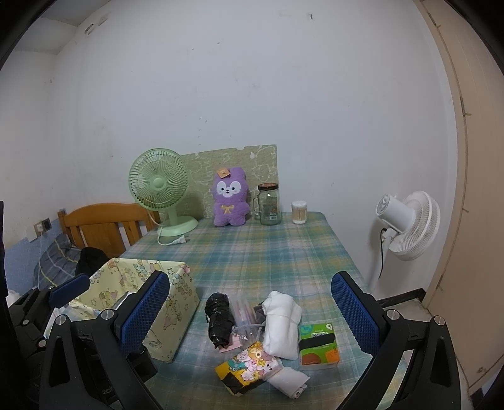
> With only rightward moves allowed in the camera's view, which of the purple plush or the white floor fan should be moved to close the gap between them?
the purple plush
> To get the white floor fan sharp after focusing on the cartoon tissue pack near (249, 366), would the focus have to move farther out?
yes
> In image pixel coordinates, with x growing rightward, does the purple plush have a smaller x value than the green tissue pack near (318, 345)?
yes
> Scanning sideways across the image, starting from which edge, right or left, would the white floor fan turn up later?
left
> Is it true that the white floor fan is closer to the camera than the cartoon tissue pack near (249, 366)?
no
